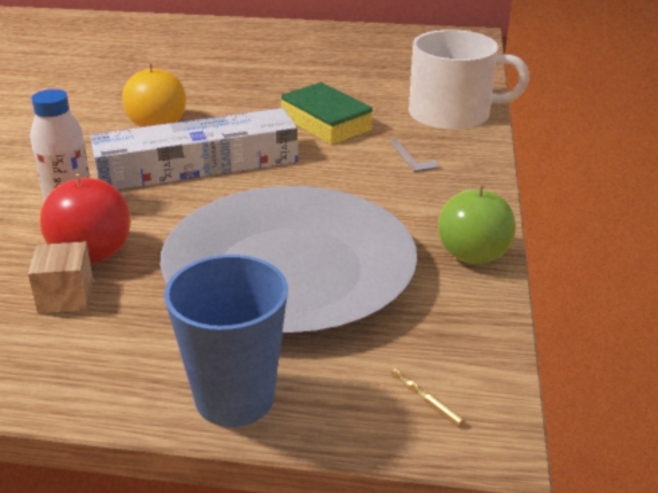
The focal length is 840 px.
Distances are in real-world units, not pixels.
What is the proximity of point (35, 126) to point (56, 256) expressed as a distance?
0.458 feet

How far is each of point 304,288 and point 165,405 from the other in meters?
0.155

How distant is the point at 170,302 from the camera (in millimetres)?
514

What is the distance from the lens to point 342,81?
1019 millimetres

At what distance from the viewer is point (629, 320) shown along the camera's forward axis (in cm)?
191.3

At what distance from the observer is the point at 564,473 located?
1.546m

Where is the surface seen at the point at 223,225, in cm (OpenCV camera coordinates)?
(-9.2, -1.8, 72.7)

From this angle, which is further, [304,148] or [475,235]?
[304,148]

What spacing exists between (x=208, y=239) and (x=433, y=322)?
20.5 centimetres

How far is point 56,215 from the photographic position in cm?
65.8

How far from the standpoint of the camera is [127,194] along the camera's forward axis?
793 mm

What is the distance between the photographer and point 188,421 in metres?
0.552

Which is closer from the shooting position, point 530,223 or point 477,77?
point 477,77

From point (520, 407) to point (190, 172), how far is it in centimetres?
40.4

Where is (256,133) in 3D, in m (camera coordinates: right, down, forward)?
(-0.071, -0.110, 0.816)

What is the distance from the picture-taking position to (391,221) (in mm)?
718

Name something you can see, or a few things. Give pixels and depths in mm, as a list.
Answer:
- hex key (412,160): 838 mm
- cup (229,353): 501 mm
- sponge (327,113): 879 mm
- box (194,149): 803 mm

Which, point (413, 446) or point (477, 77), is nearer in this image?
point (413, 446)
